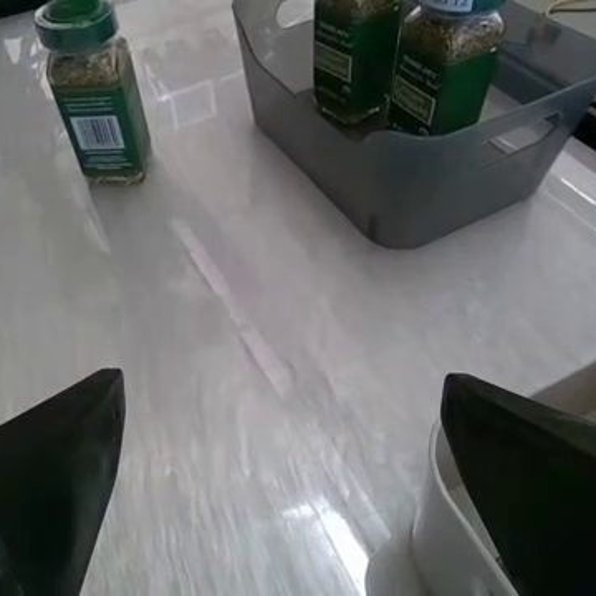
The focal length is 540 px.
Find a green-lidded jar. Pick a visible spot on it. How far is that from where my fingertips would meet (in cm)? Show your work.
Where the fingertips would meet: pixel (285, 392), depth ≈ 10.9 cm
Green-lidded jar: pixel (93, 90), depth ≈ 30.6 cm
Forward = object depth - fingertip depth = 30.6 - 10.9 = 19.7 cm
Right of the fingertips ≈ -9.1 cm
Down from the fingertips ≈ -14.0 cm
Distance = sqrt(forward^2 + right^2 + down^2) = sqrt(19.7^2 + (-9.1)^2 + (-14.0)^2) = 25.8 cm
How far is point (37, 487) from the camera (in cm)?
6.8
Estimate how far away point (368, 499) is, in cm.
22.2
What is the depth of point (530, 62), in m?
0.322
